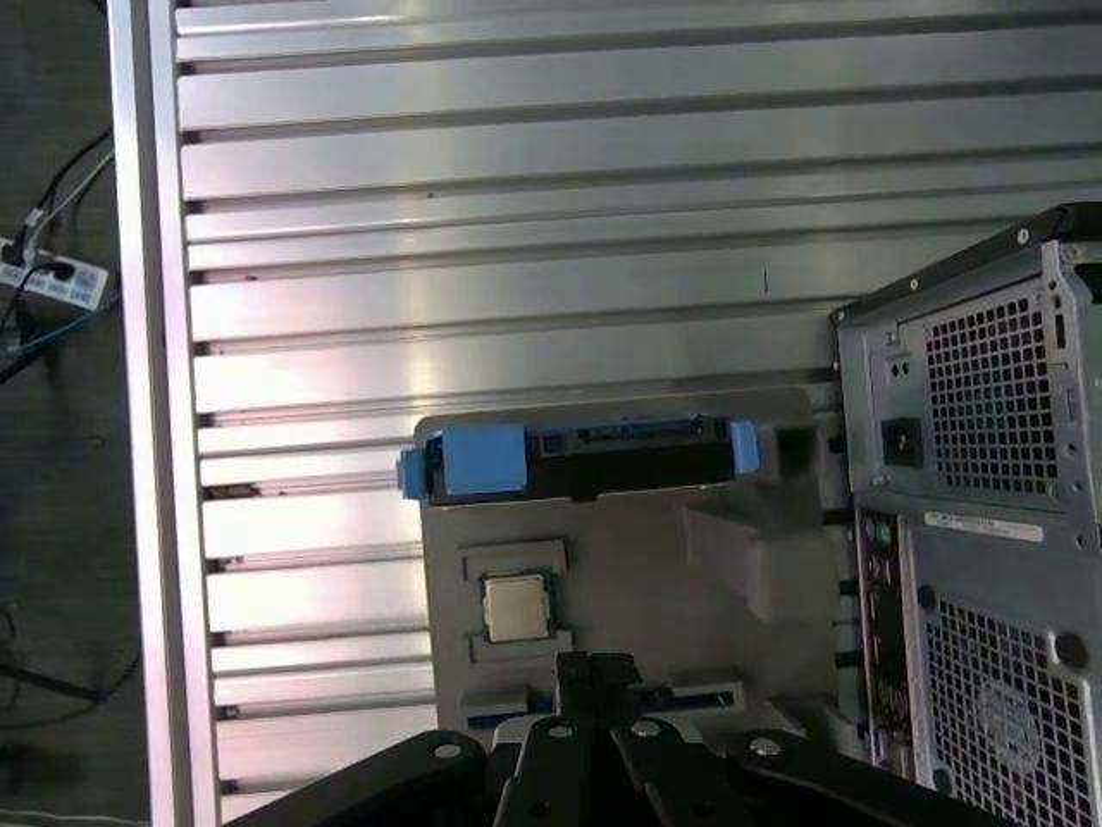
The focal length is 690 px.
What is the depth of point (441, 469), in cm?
22.0
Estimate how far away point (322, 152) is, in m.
0.383
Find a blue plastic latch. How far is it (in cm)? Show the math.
Pixel: (484, 455)
Edge pixels: (442, 461), (525, 456)
Span in pixels = sqrt((525 - 442)^2 + (461 - 456)^2) = 83 px
Physical span: about 2.6 cm
Distance = focal length * physical span / span in pixels = 690 * 2.6 / 83 = 21.6 cm
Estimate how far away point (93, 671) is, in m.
1.167
